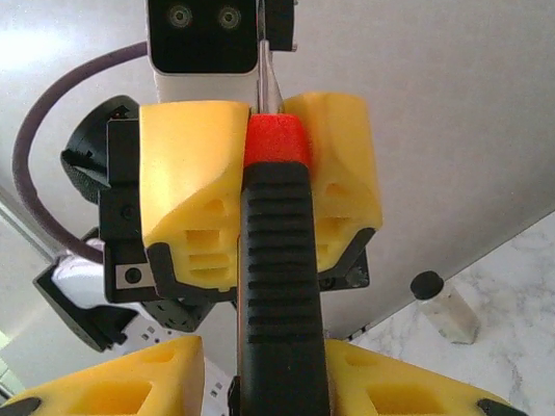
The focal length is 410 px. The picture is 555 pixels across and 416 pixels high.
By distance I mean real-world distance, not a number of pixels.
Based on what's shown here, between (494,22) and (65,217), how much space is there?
2.568 ft

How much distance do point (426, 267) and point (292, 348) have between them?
0.76 metres

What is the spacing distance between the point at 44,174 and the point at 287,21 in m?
0.67

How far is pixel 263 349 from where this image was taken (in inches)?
2.60

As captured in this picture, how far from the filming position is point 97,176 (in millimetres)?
218

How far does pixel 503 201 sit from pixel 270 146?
766mm

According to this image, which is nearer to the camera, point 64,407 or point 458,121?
point 64,407

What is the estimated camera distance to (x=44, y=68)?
63.1cm

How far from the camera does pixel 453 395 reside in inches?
2.68

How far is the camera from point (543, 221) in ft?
2.18

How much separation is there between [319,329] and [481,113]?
715 millimetres

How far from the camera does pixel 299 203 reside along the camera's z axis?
0.07m

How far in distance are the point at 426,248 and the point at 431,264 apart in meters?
0.03

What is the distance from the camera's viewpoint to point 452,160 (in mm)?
707

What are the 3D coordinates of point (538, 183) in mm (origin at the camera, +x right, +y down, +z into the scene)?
(450, -42, 722)

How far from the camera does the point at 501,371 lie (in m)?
0.51

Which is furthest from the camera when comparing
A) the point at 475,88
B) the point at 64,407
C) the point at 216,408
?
the point at 475,88

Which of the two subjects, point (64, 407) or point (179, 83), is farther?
point (179, 83)

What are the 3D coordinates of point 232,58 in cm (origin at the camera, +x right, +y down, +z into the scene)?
(-1.8, -5.8, 15.8)

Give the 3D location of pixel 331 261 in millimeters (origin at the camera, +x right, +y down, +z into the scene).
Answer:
(14, 15, 113)

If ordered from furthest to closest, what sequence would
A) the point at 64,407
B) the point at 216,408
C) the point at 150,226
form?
the point at 216,408 → the point at 150,226 → the point at 64,407

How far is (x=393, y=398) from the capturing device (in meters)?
0.07

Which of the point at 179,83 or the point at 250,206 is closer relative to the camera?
the point at 250,206
